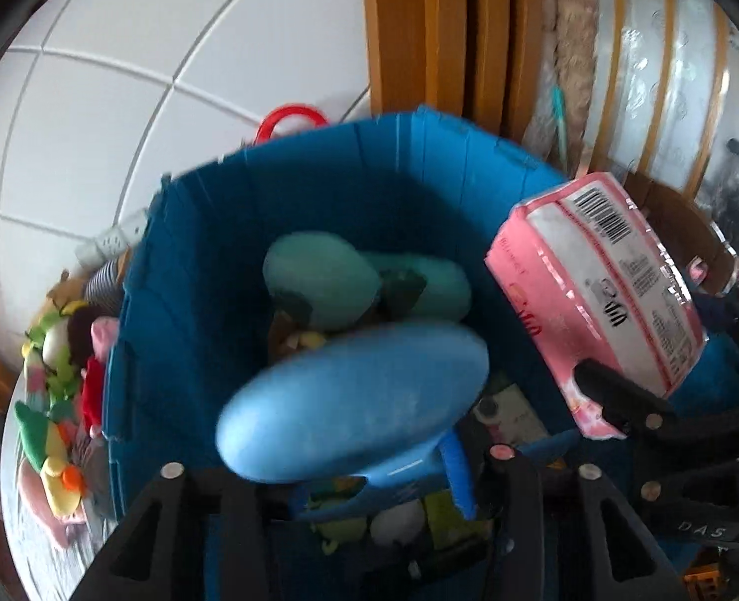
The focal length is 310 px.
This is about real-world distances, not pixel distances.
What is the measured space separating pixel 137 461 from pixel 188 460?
4.9 centimetres

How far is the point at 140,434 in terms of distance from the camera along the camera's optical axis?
11.8 cm

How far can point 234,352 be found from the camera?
33.2 cm

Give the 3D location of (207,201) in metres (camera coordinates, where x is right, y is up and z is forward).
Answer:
(-0.235, 0.146, 0.384)

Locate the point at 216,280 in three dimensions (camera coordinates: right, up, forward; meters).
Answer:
(-0.204, 0.029, 0.373)

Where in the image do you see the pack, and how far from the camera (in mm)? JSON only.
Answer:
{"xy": [608, 281], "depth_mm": 102}

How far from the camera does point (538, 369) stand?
0.334m

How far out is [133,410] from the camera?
0.123 meters

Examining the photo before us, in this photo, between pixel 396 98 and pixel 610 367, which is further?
pixel 396 98

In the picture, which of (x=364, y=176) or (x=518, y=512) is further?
(x=364, y=176)

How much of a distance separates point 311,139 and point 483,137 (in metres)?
0.236

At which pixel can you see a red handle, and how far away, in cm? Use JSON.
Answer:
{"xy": [291, 121], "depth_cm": 55.9}

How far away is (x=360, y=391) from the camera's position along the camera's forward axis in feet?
0.199

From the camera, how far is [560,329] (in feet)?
0.393

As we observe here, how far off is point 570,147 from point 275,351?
1114 mm

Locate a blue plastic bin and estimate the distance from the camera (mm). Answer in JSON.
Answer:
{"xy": [189, 287], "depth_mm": 275}

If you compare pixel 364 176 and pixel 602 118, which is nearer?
pixel 364 176

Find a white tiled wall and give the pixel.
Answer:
(131, 79)

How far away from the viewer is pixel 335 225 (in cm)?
50.1

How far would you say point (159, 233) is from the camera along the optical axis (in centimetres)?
24.4

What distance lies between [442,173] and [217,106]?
1.706ft
